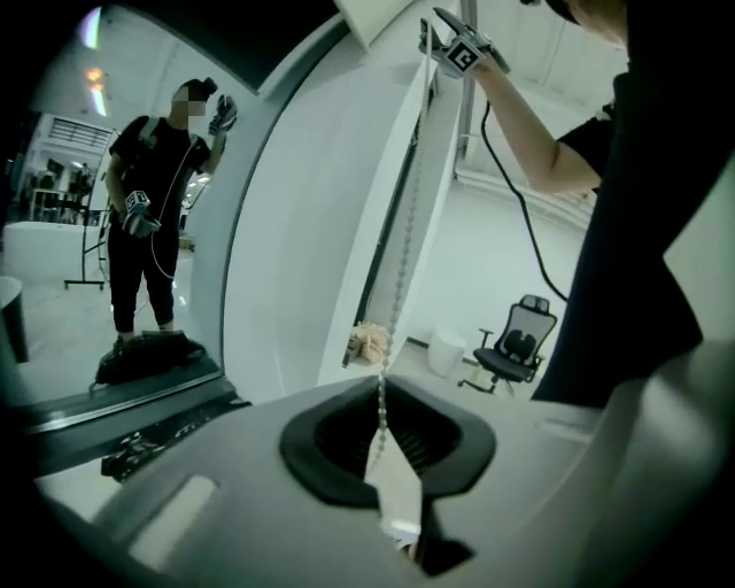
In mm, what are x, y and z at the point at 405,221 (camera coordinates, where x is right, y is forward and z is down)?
(198, 1030, -448)

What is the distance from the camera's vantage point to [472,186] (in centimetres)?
202.0

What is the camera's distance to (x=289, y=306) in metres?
0.295

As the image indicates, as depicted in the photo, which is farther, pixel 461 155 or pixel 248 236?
pixel 461 155

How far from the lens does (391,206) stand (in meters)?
1.024

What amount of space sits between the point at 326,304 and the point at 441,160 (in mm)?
1228

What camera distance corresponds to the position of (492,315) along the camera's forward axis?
219.5 centimetres

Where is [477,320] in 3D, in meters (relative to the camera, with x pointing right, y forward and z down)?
(1.480, 2.263, 0.418)

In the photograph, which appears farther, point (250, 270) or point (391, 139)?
point (250, 270)

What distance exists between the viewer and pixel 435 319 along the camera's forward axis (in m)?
2.435

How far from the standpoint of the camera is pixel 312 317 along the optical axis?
11.01 inches

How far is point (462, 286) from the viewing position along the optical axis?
90.37 inches

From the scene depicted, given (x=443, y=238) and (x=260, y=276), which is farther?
(x=443, y=238)

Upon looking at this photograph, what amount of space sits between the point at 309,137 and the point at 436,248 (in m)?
2.340

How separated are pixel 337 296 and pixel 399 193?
1.018 m

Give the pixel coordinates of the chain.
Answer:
[401, 277]

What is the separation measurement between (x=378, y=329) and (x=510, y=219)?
8.280 ft

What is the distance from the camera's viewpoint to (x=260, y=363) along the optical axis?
0.335 m
